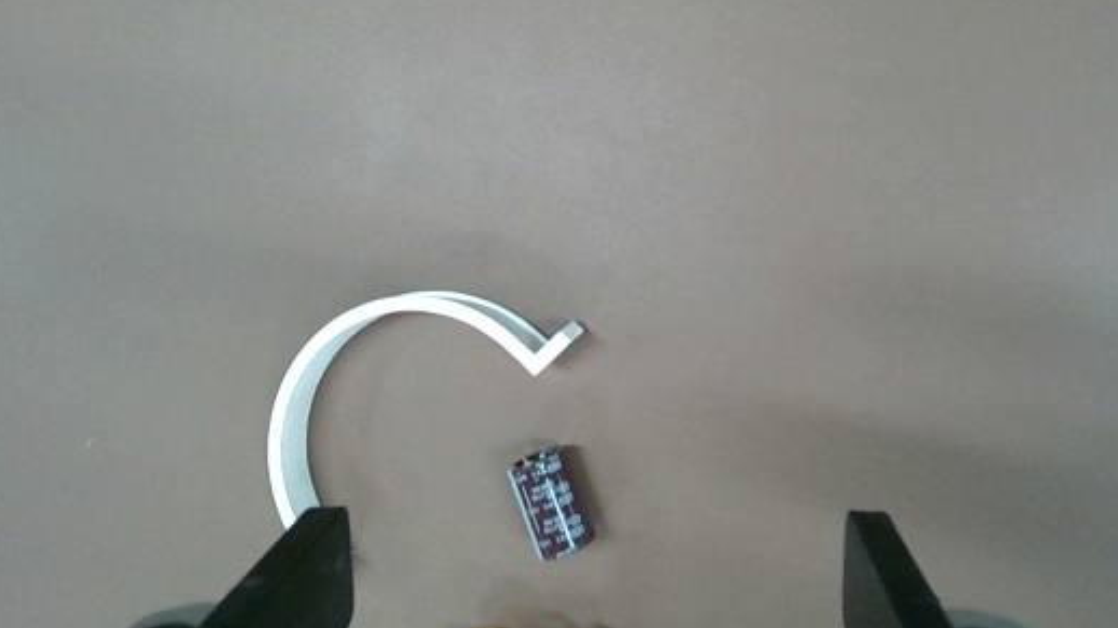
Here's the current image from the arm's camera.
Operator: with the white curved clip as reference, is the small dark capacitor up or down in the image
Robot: down
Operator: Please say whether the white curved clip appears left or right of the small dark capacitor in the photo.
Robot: left
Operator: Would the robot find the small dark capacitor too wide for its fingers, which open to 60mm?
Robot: no
